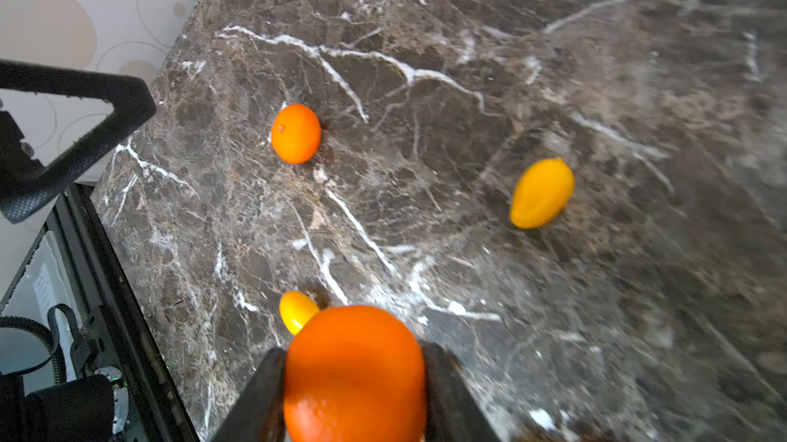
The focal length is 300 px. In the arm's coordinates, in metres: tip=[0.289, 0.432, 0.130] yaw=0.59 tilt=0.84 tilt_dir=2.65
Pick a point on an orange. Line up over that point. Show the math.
Orange: pixel (354, 368)
Where the gripper would land: (353, 363)
Gap right in the picture ≈ 0.009 m
Gap up in the picture ≈ 0.004 m
Picture right, in the arm's axes = (cos(yaw), sin(yaw)) = (cos(0.59), sin(0.59)) = (0.831, 0.556)
Picture up, in the arm's axes = (-sin(yaw), cos(yaw)) = (-0.556, 0.831)
Move = gap right * picture right + gap up * picture up = 0.009 * (0.831, 0.556) + 0.004 * (-0.556, 0.831) = (0.005, 0.008) m
Goal = tip + move = (0.289, 0.432) + (0.005, 0.008) = (0.294, 0.440) m
Distance to move = sqrt(0.005^2 + 0.008^2) = 0.009 m
Lined up before moving (within 0.02 m)? 0.009 < 0.02, so yes
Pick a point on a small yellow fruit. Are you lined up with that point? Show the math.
Small yellow fruit: pixel (544, 187)
Where the gripper would land: (353, 363)
Gap right in the picture ≈ 0.066 m
Gap up in the picture ≈ 0.066 m
Picture right, in the arm's axes = (cos(yaw), sin(yaw)) = (cos(0.59), sin(0.59)) = (0.831, 0.556)
Picture up, in the arm's axes = (-sin(yaw), cos(yaw)) = (-0.556, 0.831)
Move = gap right * picture right + gap up * picture up = 0.066 * (0.831, 0.556) + 0.066 * (-0.556, 0.831) = (0.018, 0.092) m
Goal = tip + move = (0.289, 0.432) + (0.018, 0.092) = (0.307, 0.524) m
Distance to move = sqrt(0.018^2 + 0.092^2) = 0.094 m
Lined up (within 0.02 m)? 0.094 >= 0.02, so no
